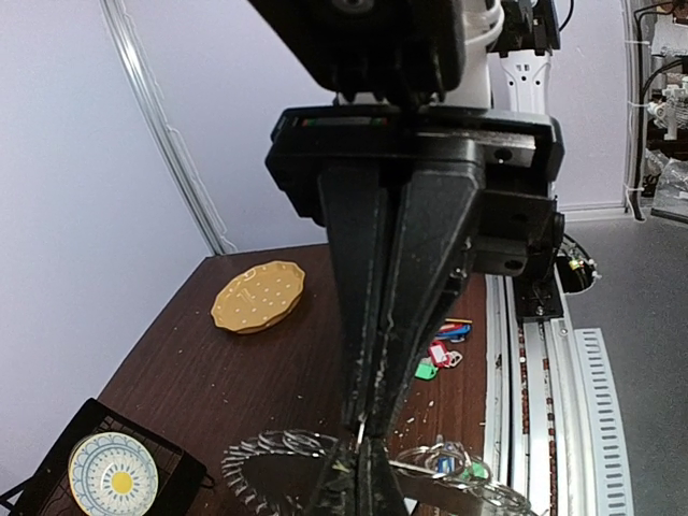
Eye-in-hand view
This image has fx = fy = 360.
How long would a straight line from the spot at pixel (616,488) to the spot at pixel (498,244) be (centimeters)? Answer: 32.6
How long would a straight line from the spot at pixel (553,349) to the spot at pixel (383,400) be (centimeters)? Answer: 41.2
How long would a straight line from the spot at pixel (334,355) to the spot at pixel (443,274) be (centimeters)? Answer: 44.9
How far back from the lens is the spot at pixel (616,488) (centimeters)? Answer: 24.6
